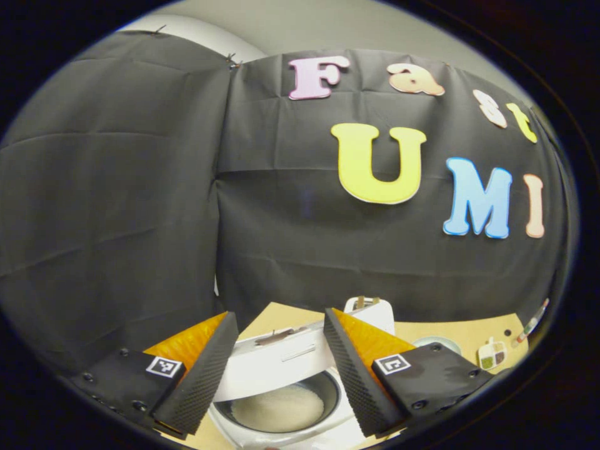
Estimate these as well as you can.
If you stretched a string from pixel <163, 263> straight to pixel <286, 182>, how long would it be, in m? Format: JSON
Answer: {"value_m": 0.608}
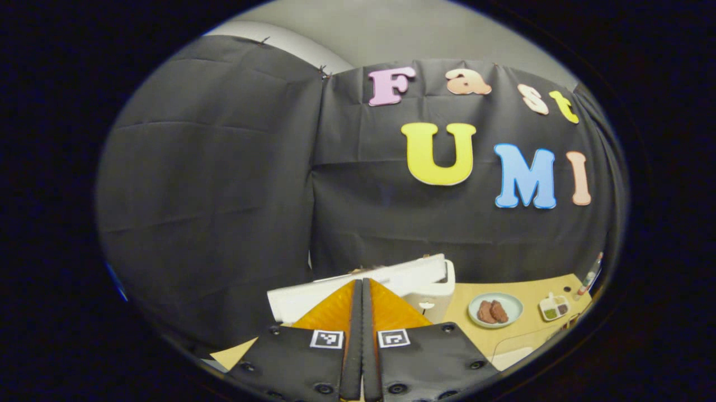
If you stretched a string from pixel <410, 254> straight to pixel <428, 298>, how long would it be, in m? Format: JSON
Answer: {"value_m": 0.412}
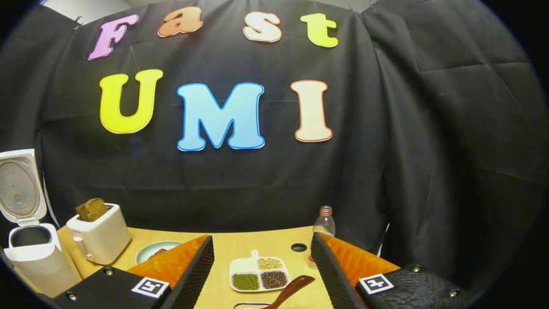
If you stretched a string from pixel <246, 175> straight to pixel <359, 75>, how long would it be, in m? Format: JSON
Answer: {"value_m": 0.747}
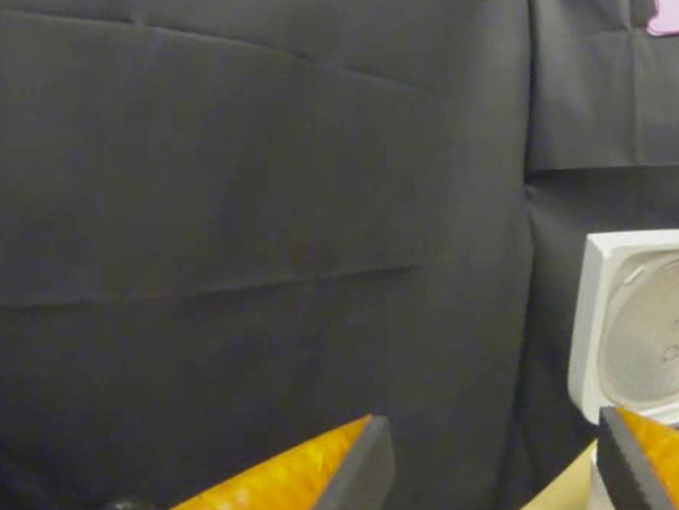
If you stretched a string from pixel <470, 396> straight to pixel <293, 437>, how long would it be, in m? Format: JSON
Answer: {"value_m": 0.464}
